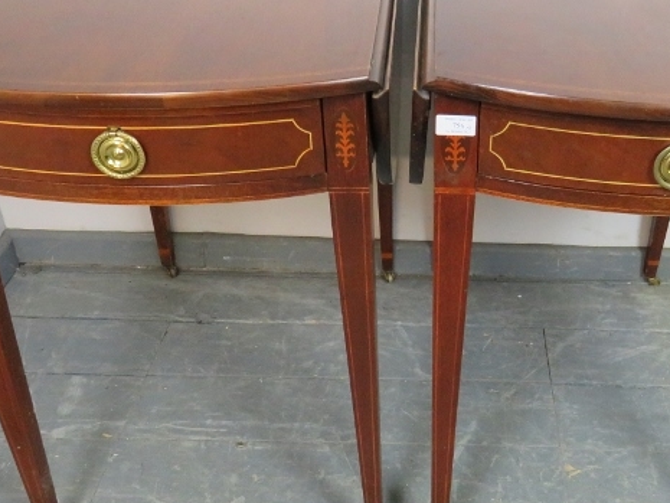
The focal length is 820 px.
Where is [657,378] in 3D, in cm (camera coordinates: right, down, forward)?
(54, 21, 134)

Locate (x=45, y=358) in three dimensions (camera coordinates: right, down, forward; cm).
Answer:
(-50, 18, 147)

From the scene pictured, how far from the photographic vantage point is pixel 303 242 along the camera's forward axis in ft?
5.34

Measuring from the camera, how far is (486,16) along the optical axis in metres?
0.85

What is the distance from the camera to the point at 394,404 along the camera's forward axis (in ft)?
4.35

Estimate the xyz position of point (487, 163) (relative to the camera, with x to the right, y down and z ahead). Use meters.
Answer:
(0.15, -0.09, 0.78)

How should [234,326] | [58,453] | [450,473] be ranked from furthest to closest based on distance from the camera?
[234,326]
[58,453]
[450,473]

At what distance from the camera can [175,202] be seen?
80 centimetres

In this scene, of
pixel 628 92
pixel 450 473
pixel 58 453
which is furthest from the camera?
pixel 58 453

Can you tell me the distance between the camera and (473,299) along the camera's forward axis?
5.09 feet

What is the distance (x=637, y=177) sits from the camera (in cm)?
75

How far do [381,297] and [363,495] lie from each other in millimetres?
539

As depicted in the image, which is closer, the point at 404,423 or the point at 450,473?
the point at 450,473

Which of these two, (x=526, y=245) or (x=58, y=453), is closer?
(x=58, y=453)

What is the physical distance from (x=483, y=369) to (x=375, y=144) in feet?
2.20

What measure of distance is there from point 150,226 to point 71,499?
0.60 meters

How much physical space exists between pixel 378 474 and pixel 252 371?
429mm

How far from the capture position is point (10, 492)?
1.22m

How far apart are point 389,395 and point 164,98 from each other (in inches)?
29.7

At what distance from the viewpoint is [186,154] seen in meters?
0.78

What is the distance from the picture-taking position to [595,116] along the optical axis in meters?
0.71

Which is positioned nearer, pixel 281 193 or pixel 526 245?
pixel 281 193

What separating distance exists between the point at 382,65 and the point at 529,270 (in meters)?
0.91
